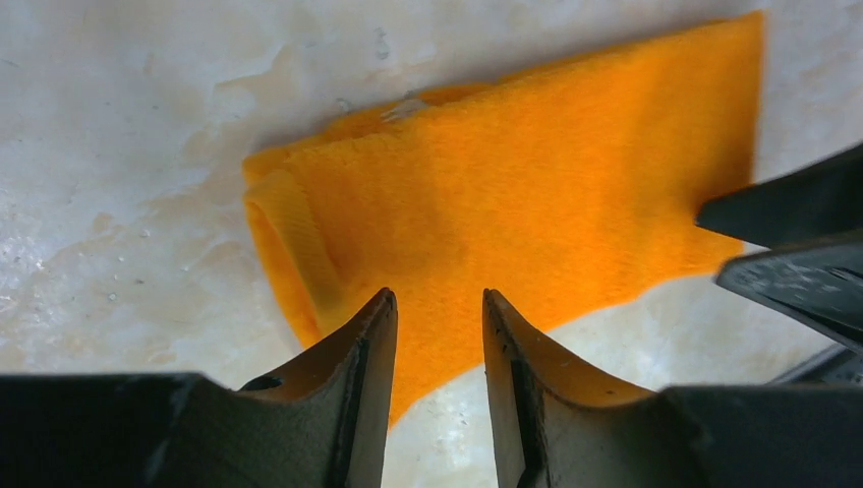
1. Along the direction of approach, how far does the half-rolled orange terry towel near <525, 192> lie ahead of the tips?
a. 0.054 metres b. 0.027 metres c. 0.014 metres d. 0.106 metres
a
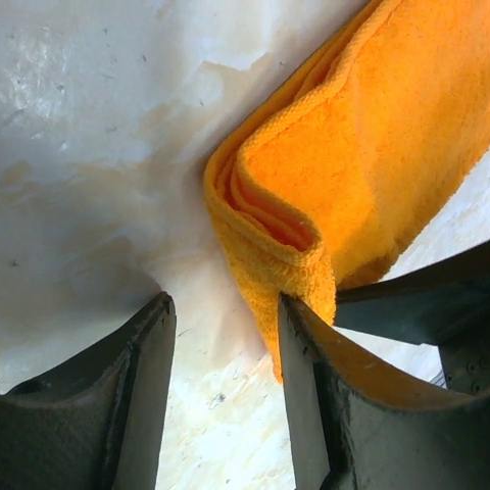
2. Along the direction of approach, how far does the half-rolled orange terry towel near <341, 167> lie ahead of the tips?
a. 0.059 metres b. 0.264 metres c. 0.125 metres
a
